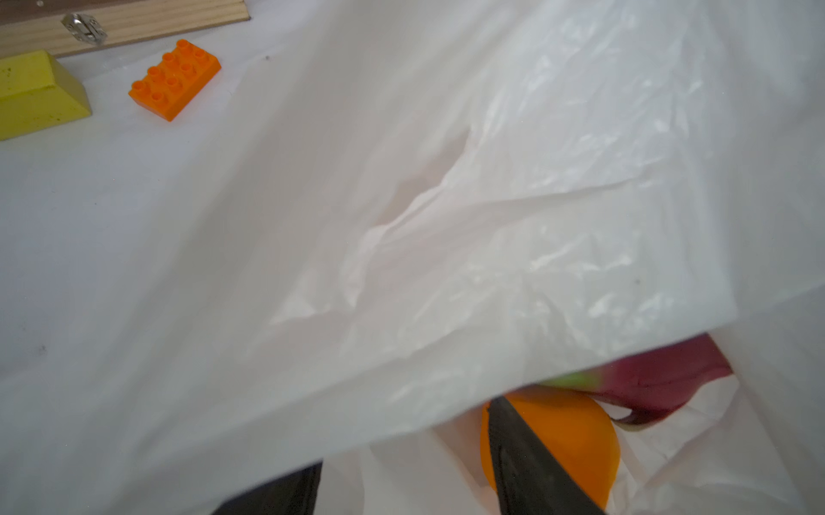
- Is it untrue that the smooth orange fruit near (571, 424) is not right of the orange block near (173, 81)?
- Yes.
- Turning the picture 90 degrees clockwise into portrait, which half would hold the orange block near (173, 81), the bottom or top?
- Top.
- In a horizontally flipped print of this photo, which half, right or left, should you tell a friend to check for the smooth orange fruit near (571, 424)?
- Left.
